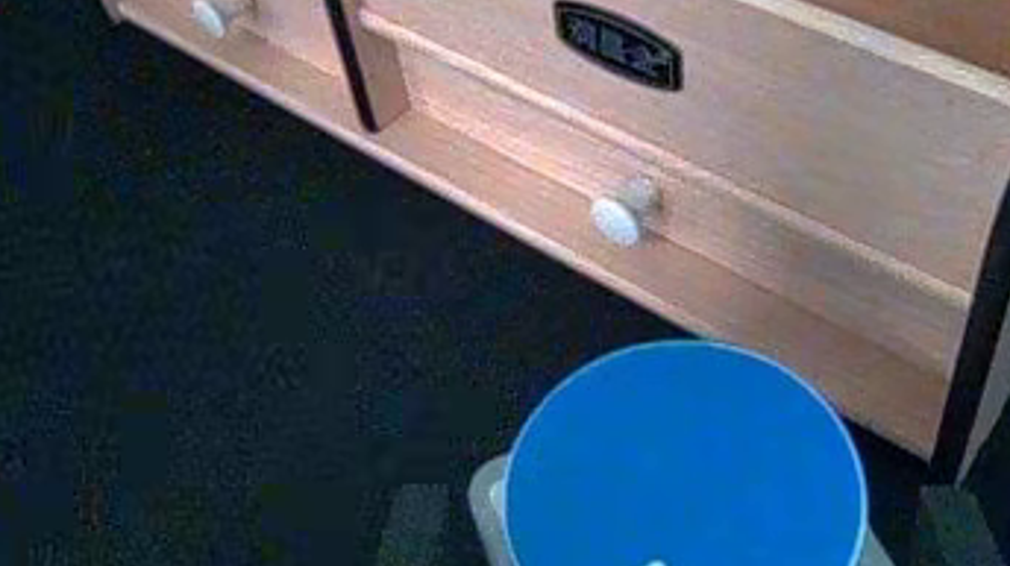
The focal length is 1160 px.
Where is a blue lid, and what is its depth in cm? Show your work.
Location: (685, 485)
Edge pixels: (506, 505), (864, 505)
Size in the image = 864 − 506 = 358 px
True size ≈ 5.2 cm
Distance = focal length × true size ÷ size in the image = 1160 × 5.2 ÷ 358 = 16.8 cm
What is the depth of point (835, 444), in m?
0.174
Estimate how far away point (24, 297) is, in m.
0.275
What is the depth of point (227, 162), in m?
0.304
